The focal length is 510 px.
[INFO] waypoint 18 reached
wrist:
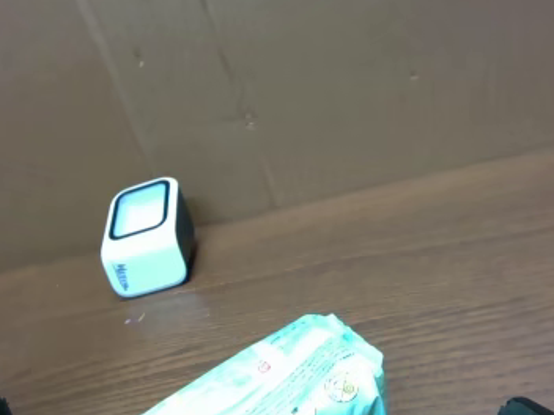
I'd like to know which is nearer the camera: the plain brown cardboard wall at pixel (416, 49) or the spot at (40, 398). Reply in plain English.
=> The closer one is the spot at (40, 398).
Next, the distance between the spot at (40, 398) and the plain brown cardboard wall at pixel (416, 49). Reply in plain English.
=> Looks like 50.3 cm.
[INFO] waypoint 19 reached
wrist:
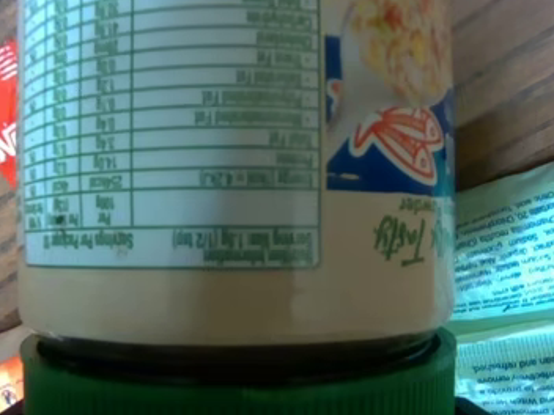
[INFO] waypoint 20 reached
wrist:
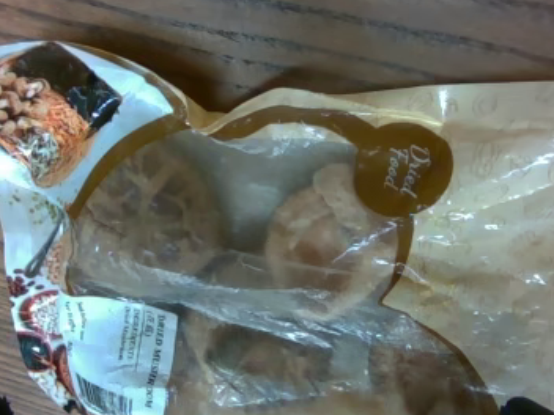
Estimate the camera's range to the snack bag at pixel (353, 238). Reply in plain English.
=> 12.9 cm or so.
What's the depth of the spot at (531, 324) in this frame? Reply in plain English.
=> The camera is 11.9 cm from the spot at (531, 324).
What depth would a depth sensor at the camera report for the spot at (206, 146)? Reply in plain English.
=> The camera is 13.2 cm from the spot at (206, 146).
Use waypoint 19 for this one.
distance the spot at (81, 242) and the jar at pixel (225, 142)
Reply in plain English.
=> It comes to 2.1 cm.
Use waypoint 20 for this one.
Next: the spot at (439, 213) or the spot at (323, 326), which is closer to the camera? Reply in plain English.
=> Going with the spot at (439, 213).
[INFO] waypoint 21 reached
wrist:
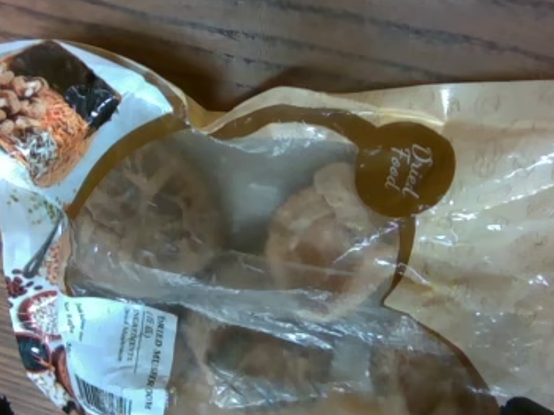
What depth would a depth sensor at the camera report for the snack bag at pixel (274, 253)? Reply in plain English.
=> That's 13.6 cm.
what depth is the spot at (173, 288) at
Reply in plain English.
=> Around 14.0 cm.
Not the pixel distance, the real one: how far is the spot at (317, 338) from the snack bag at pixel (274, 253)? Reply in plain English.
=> I get 2.7 cm.
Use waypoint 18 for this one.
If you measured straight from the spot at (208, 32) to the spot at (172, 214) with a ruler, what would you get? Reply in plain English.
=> About 20.7 cm, straight-line.
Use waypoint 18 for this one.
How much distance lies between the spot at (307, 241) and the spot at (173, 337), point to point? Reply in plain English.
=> The distance is about 17.5 cm.
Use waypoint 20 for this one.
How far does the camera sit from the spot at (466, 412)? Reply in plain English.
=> That's 12.9 cm.
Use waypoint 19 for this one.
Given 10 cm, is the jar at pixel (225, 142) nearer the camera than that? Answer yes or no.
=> yes
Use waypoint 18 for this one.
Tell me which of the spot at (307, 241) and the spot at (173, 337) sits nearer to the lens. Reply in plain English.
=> The spot at (173, 337), it seems.
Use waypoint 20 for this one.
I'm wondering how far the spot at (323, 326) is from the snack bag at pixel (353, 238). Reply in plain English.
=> I get 2.8 cm.
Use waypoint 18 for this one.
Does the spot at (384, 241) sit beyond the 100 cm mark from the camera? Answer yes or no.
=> no
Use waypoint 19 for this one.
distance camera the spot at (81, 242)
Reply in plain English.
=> Estimated at 6.0 cm.
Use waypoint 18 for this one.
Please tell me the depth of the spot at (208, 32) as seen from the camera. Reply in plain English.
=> About 57.3 cm from the camera.
